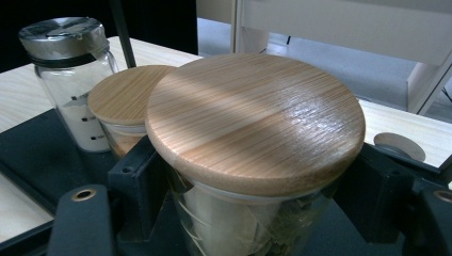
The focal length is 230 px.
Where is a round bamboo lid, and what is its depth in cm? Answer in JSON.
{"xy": [256, 126], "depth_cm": 6.1}
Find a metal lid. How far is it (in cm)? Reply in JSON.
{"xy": [65, 40], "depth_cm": 15.5}
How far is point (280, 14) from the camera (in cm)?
139.2
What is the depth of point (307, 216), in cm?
6.5
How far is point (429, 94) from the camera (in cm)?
128.5
